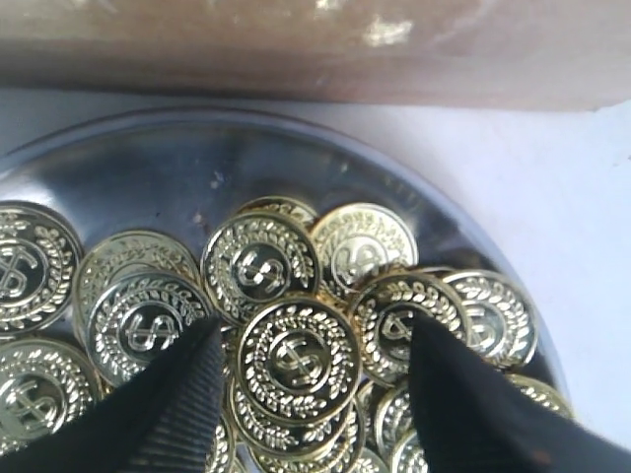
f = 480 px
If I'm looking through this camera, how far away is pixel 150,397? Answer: 7.9 centimetres
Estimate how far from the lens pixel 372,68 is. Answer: 10.6 centimetres
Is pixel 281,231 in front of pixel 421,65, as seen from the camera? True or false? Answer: false
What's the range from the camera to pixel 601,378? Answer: 14.8 centimetres
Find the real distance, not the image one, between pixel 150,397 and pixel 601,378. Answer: 13.4 centimetres
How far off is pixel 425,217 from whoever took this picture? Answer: 13.2 centimetres
